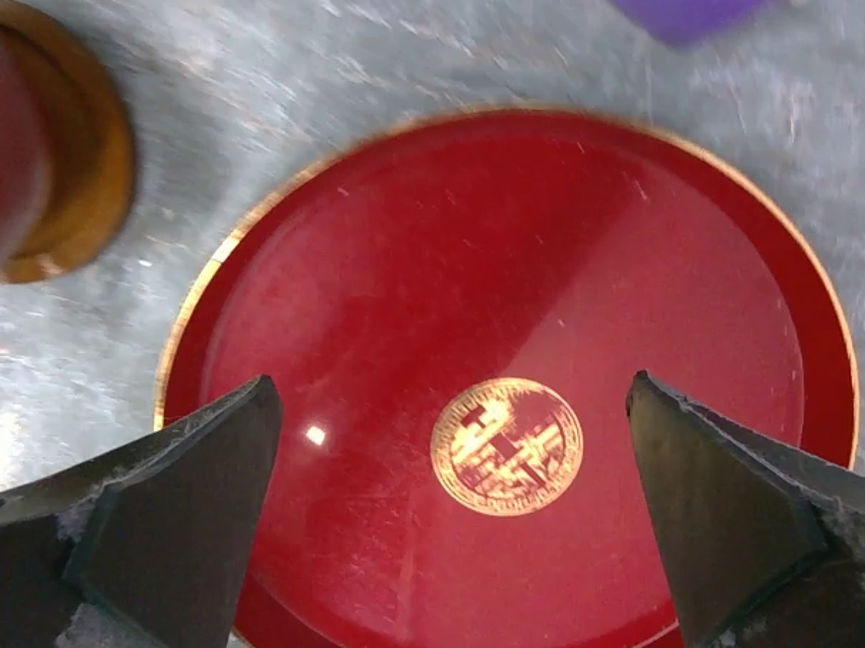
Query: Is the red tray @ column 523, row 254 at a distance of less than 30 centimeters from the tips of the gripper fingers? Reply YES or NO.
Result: YES.
